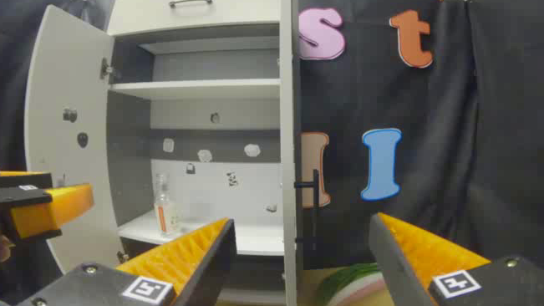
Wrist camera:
The distance from the camera to the spot at column 251, row 288 is 81 centimetres.
The distance from the camera to the spot at column 507, row 161 is 75 centimetres.
The distance from the camera to the spot at column 74, row 97 is 46 centimetres.
The distance from the camera to the spot at column 497, row 200 is 79 centimetres.
The distance from the camera to the spot at column 341, row 277 is 79 centimetres.
The distance from the camera to the spot at column 463, row 183 is 95 centimetres.
The spot at column 333, row 253 sits 101 centimetres from the camera.
The Euclidean distance from the spot at column 251, row 288 to the spot at column 507, row 161 measures 108 centimetres.
